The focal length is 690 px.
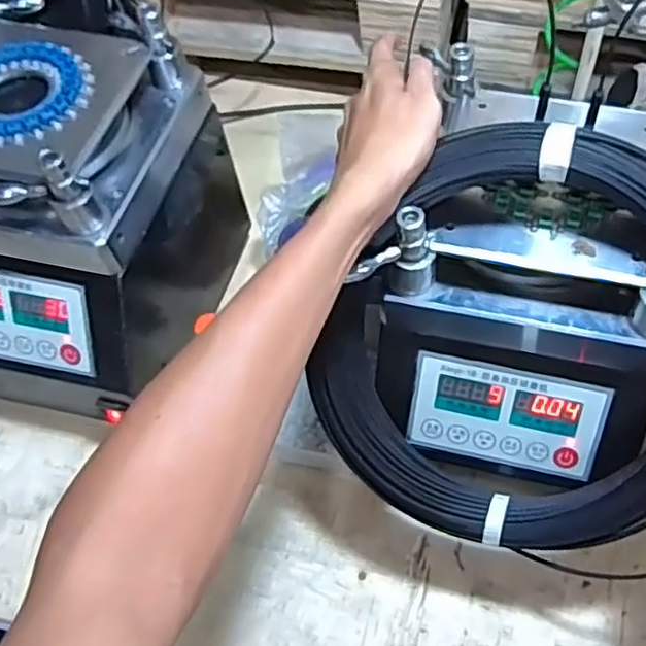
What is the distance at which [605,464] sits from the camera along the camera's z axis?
52.0 centimetres

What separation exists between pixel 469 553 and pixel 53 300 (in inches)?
17.07

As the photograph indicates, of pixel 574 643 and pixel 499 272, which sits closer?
pixel 499 272

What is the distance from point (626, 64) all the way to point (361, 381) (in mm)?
708

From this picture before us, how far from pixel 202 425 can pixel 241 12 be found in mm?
989

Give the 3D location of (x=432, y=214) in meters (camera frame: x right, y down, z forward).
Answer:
(0.079, -0.076, 0.491)

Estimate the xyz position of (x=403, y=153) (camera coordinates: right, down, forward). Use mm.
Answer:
(51, -104, 433)

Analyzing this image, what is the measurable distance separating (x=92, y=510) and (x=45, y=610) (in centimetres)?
4.3

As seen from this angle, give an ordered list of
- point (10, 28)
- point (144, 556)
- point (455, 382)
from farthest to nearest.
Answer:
point (10, 28) → point (455, 382) → point (144, 556)

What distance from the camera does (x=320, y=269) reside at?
39.7 cm

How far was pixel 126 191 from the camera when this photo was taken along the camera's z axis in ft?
1.995

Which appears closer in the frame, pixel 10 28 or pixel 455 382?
pixel 455 382

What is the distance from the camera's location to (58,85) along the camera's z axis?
611 mm

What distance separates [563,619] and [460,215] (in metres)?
0.371

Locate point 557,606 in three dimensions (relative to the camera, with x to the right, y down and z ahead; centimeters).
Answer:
(21.2, 25.7, 58.1)

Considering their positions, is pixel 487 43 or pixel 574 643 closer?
pixel 574 643

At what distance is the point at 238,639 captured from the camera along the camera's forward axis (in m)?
0.607

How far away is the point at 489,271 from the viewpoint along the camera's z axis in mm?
511

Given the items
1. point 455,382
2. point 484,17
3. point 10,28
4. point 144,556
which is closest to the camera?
point 144,556

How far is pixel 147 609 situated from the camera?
29.1cm

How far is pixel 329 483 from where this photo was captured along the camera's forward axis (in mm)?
673

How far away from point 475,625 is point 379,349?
0.266 meters

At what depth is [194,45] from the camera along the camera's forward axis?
109.1cm
